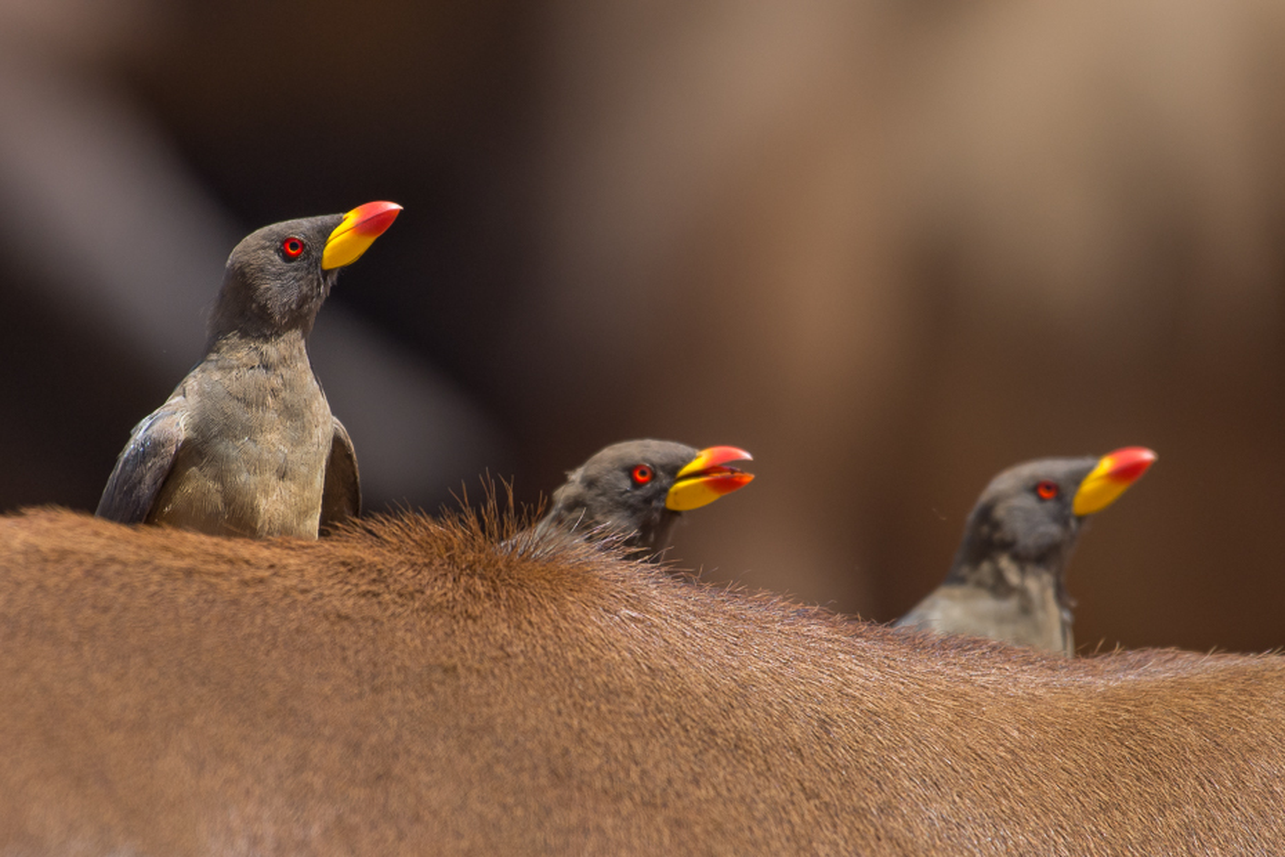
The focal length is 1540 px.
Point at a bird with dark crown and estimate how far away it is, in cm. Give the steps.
Position in the image: (254, 398)
Edges: (202, 531), (332, 216)
Size in the image = √((332 - 202)² + (531 - 216)²) = 341 px
True size ≈ 8.7 cm
Distance = focal length × true size / size in the image = 1540 × 8.7 / 341 = 39.3 cm
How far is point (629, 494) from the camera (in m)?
0.478
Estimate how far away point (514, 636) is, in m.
0.327
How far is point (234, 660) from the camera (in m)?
0.309
